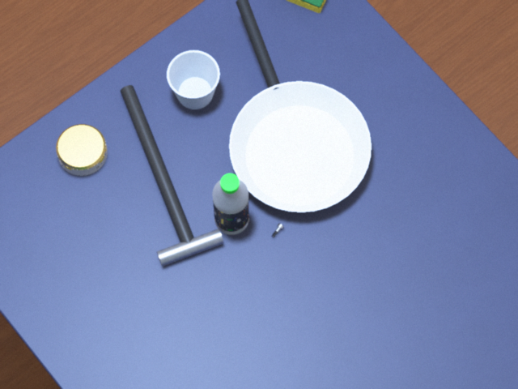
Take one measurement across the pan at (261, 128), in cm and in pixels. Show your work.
True span ≈ 19.4 cm
Edges: (231, 160), (308, 82)
Apparent span = sqrt((308 - 231)^2 + (160 - 82)^2) = 110 px
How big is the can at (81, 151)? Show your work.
True span ≈ 8.9 cm
Edges: (75, 124), (87, 174)
Apparent span = sqrt((87 - 75)^2 + (174 - 124)^2) = 51 px
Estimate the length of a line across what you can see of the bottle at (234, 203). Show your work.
True span ≈ 5.5 cm
Edges: (214, 204), (248, 203)
Apparent span = sqrt((248 - 214)^2 + (204 - 203)^2) = 34 px
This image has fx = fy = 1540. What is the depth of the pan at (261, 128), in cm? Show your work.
Depth = focal length * true span / apparent span = 1540 * 19.4 / 110 = 271.6 cm
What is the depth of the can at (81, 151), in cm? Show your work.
Depth = focal length * true span / apparent span = 1540 * 8.9 / 51 = 268.7 cm
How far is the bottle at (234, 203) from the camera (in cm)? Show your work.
Depth = focal length * true span / apparent span = 1540 * 5.5 / 34 = 249.1 cm
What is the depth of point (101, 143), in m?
2.624
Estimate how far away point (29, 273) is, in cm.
257.7
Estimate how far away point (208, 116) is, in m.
2.681
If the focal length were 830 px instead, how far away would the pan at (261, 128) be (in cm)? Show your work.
Depth = focal length * true span / apparent span = 830 * 19.4 / 110 = 146.4 cm
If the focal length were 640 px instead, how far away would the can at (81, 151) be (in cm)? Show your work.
Depth = focal length * true span / apparent span = 640 * 8.9 / 51 = 111.7 cm
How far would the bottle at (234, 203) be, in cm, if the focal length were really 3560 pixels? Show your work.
Depth = focal length * true span / apparent span = 3560 * 5.5 / 34 = 575.9 cm
